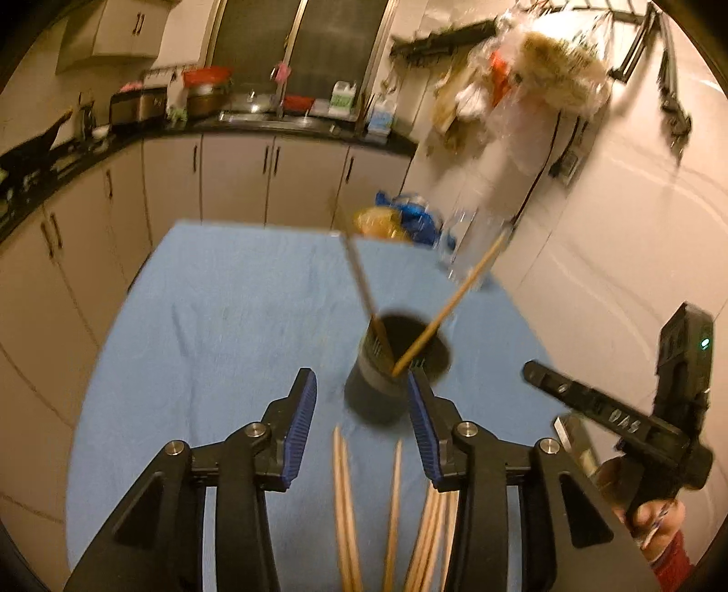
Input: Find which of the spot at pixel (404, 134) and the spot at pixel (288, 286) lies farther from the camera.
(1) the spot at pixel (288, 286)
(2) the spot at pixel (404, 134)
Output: (2)
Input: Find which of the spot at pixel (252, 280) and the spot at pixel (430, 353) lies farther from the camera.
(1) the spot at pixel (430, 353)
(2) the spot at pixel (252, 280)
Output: (2)
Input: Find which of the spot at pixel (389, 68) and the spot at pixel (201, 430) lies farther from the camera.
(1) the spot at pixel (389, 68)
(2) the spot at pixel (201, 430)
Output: (1)
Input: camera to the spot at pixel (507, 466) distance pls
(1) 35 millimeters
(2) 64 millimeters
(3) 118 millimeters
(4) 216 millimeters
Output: (2)
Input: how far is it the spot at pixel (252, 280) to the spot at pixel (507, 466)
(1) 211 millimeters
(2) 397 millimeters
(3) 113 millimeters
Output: (2)
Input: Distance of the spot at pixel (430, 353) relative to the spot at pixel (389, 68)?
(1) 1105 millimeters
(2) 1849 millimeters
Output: (2)
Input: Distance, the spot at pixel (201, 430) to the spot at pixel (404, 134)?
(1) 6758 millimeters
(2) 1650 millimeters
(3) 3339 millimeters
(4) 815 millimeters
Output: (2)
